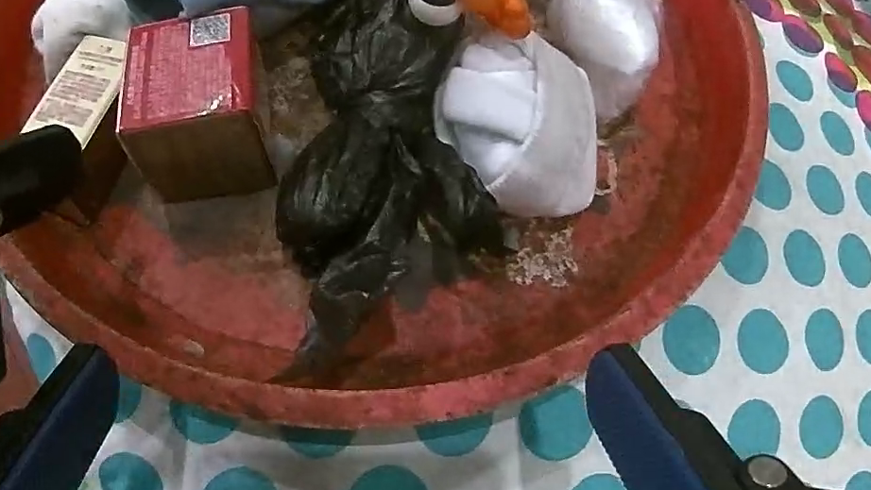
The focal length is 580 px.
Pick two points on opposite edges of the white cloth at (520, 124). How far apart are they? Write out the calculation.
True span ≈ 5.1 cm
Endpoints: (435, 124), (595, 124)
Span in pixels = 595 − 435 = 160 px
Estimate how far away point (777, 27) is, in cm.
23.8
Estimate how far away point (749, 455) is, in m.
0.148
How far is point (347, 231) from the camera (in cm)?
16.4
